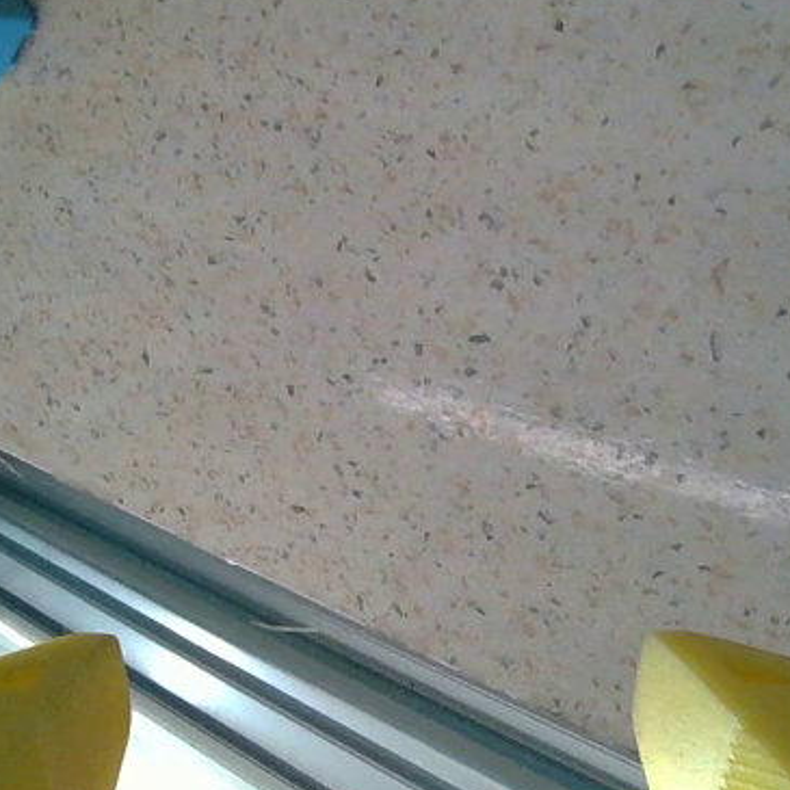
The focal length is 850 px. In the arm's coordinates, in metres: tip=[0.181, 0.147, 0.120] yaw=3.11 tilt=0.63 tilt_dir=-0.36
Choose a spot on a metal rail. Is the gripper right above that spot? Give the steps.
Metal rail: at (453, 773)
Where the gripper would land: (672, 401)
Offset right in the image ≈ -0.053 m
Offset up in the image ≈ -0.126 m
Image right, in the arm's axes = (cos(yaw), sin(yaw)) = (cos(3.11), sin(3.11)) = (-1.000, 0.032)
Image up, in the arm's axes = (-sin(yaw), cos(yaw)) = (-0.032, -1.000)
Move = offset right × image right + offset up × image up = -0.053 × (-1.000, 0.032) + (-0.126) × (-0.032, -1.000) = (0.057, 0.124) m
Goal = tip + move = (0.181, 0.147) + (0.057, 0.124) = (0.238, 0.271) m
Length of the move = √(0.057² + 0.124²) = 0.136 m
Lined up (within 0.02 m)? 0.136 ≥ 0.02, so no
